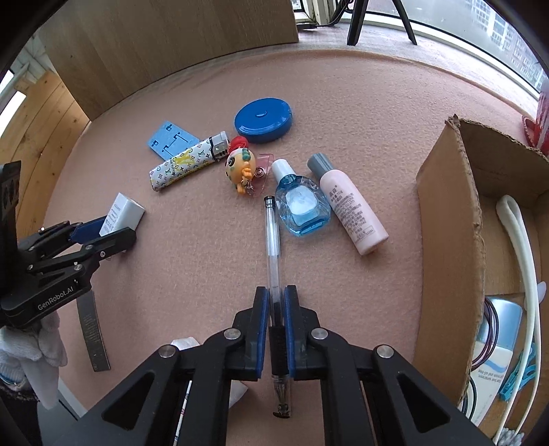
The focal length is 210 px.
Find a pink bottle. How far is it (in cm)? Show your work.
Pixel: (349, 205)
Opposite edges: (332, 209), (360, 192)
Apparent size = √((360 - 332)² + (209 - 192)²) = 33 px
Actual size ≈ 1.9 cm
Depth = focal length × actual size / apparent size = 210 × 1.9 / 33 = 12.1 cm
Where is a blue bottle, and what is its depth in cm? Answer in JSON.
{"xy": [302, 205], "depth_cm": 12.6}
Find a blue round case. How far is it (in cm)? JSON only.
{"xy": [264, 114], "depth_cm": 15.5}
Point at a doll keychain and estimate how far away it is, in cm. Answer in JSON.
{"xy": [240, 166], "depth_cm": 13.1}
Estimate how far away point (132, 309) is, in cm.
14.9
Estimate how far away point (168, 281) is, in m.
0.15
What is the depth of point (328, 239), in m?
0.13
